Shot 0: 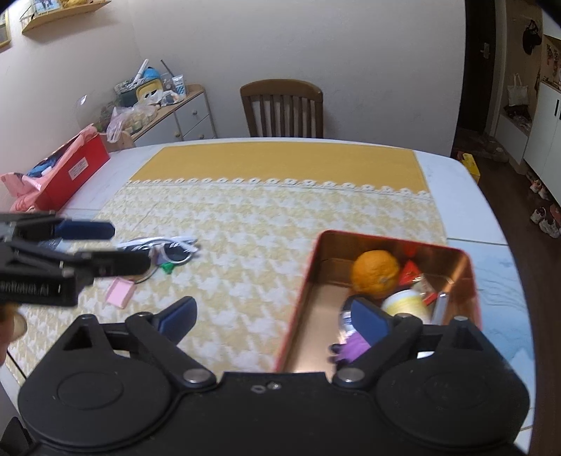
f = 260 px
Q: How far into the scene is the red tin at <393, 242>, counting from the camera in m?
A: The red tin at <393, 242> is at a depth of 0.270 m.
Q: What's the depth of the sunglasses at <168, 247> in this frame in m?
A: Measured from the camera, the sunglasses at <168, 247> is 0.363 m away.
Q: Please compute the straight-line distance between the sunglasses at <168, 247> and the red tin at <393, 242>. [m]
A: Taking depth into account, the sunglasses at <168, 247> and the red tin at <393, 242> are 0.303 m apart.
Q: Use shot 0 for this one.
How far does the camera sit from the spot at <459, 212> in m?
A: The depth of the spot at <459, 212> is 0.368 m.
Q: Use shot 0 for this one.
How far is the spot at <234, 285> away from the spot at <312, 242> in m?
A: The spot at <234, 285> and the spot at <312, 242> sit about 0.124 m from each other.
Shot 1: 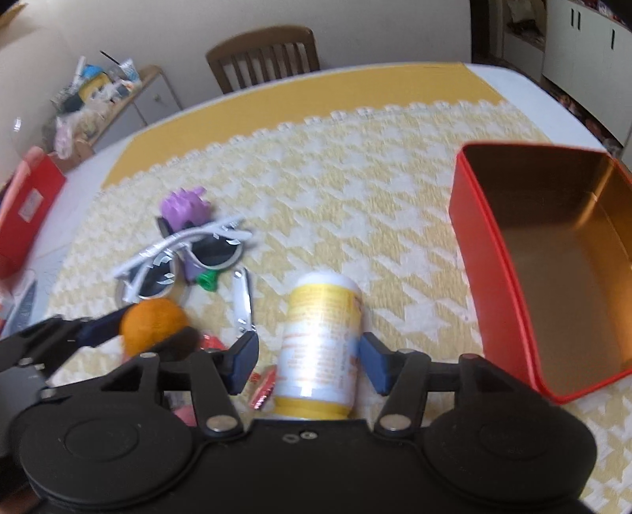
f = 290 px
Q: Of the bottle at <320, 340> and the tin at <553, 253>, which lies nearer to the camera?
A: Checking the bottle at <320, 340> against the tin at <553, 253>, the one with less depth is the bottle.
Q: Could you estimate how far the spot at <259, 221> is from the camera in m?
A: The camera sees the spot at <259, 221> at a depth of 0.270 m.
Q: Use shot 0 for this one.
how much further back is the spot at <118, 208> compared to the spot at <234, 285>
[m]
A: The difference in camera distance, the spot at <118, 208> minus the spot at <234, 285>, is 0.175 m.
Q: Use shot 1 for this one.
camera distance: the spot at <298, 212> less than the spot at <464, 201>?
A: No
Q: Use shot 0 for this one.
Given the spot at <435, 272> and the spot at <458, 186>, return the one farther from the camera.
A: Between the spot at <435, 272> and the spot at <458, 186>, the object deeper in the scene is the spot at <458, 186>.
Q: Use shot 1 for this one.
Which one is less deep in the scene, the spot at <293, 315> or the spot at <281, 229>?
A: Out of the spot at <293, 315> and the spot at <281, 229>, closest to the camera is the spot at <293, 315>.
